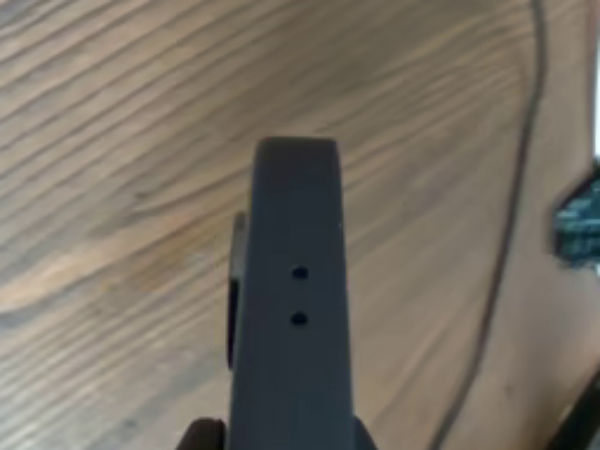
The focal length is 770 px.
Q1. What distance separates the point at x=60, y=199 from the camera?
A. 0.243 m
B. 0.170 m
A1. A

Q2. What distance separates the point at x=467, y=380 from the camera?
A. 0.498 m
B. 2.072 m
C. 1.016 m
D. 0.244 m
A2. A

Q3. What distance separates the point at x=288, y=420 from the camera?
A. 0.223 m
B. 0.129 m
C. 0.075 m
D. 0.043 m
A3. C

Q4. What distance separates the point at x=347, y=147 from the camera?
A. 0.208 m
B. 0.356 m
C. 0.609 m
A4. B

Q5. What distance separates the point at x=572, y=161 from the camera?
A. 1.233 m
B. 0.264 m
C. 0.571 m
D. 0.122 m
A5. C

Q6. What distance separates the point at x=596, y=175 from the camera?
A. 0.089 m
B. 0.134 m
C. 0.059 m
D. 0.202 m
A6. D

